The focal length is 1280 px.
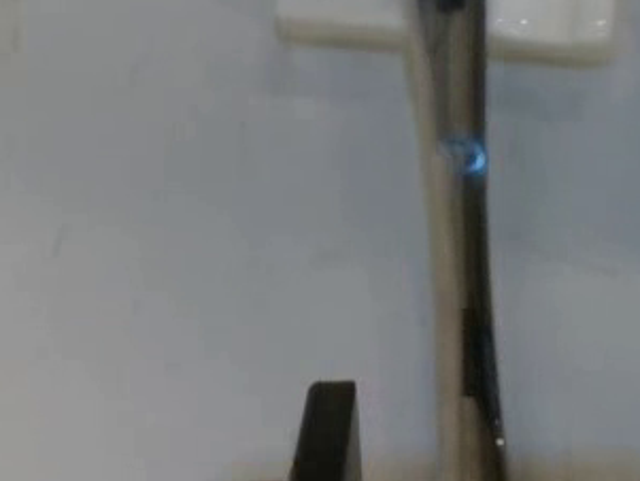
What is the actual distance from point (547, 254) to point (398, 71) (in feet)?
0.171

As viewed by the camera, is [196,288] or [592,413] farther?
[196,288]

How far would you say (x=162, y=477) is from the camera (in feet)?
0.950

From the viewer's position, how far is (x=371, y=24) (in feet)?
0.886

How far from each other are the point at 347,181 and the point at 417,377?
0.045m

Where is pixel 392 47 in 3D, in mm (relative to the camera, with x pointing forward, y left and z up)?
(278, -16, 42)

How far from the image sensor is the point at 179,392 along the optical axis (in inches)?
11.42

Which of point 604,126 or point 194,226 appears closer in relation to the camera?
point 604,126

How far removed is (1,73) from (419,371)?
122 mm

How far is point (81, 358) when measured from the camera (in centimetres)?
29.7

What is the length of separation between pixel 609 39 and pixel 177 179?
0.335ft

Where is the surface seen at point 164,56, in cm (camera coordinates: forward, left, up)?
(29.7, 3.6, 4.2)

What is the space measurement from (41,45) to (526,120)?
0.116 meters

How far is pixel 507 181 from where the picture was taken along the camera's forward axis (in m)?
0.273

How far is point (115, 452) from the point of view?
0.961 feet

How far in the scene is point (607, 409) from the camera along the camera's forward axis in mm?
264

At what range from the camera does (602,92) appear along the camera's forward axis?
0.269m

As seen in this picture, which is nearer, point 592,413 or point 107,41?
point 592,413

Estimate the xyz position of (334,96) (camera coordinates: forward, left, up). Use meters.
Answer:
(0.285, -0.003, 0.032)

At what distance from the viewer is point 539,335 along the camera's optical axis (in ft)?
0.883

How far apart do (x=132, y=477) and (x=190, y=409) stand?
2.0cm
